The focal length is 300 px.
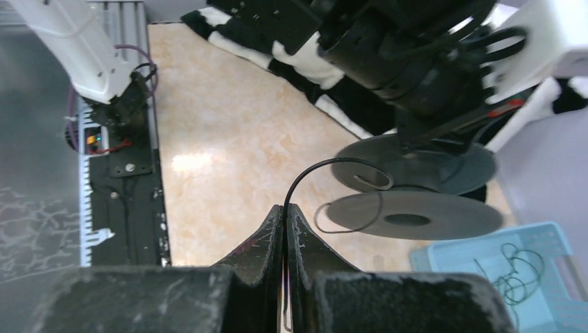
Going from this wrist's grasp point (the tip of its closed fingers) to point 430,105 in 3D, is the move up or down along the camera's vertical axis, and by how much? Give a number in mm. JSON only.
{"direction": "up", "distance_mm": 68}

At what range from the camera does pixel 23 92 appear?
541 mm

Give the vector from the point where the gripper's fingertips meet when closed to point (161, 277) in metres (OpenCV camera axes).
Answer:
(-0.011, -0.009, -0.117)

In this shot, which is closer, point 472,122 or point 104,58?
point 472,122

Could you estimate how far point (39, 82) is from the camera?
21.77 inches

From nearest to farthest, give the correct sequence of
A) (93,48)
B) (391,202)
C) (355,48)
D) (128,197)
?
(355,48)
(391,202)
(93,48)
(128,197)

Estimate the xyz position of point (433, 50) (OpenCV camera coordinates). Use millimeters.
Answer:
(91, -77, 195)

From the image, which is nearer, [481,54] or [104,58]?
[481,54]

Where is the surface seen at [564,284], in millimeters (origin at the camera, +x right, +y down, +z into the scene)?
(508, 219, 558)

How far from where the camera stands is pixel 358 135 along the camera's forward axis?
2.097 feet

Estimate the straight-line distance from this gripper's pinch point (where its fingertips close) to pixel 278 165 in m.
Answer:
0.443

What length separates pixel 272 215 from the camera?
0.403 feet

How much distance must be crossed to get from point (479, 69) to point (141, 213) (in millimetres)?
514

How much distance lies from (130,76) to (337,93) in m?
0.376

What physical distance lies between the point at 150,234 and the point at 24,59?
42.4 cm

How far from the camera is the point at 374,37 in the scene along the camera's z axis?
188 millimetres

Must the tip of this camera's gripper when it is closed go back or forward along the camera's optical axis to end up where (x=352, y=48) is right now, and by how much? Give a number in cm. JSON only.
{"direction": "forward", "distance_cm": 4.3}

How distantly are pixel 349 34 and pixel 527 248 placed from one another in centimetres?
66.9

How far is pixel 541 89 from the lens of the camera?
0.508 meters

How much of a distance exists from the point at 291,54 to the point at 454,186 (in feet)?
0.824

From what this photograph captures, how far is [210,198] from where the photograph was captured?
0.543m

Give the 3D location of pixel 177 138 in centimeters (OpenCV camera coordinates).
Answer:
(-22.3, -5.8, 57.1)

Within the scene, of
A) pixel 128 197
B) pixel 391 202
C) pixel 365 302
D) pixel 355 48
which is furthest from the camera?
pixel 128 197

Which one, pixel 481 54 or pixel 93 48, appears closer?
pixel 481 54

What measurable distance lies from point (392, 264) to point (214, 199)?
13.92 inches

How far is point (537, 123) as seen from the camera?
619 millimetres

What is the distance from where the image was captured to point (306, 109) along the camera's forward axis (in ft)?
2.124
